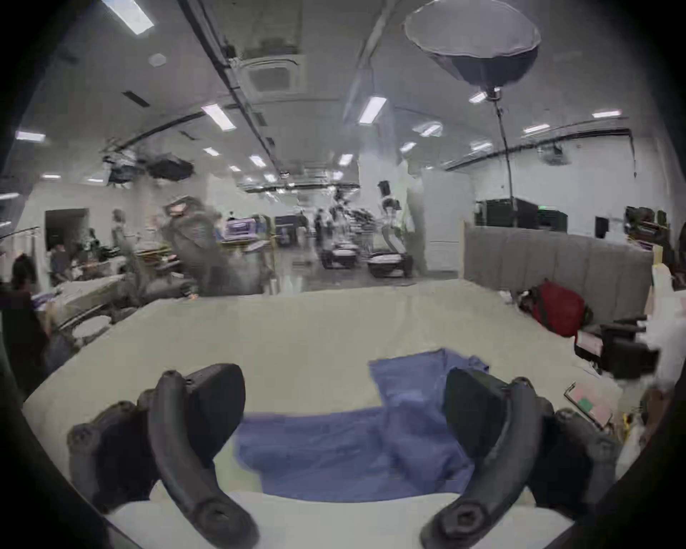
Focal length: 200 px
- Report the point-to-point distance between the surface at (411, 363) and the surface at (246, 221). A rough figure will do.
- About 2112 mm, straight-line.
- Has the surface at (379, 290) got more than 1900 mm of space between it and the camera? Yes or no?
- No
- Is the surface at (267, 351) in excess of 800 mm from the lens? Yes or no?
- No
- So is the surface at (199, 147) further from the camera than 2600 mm, would you say? Yes or no?
- Yes
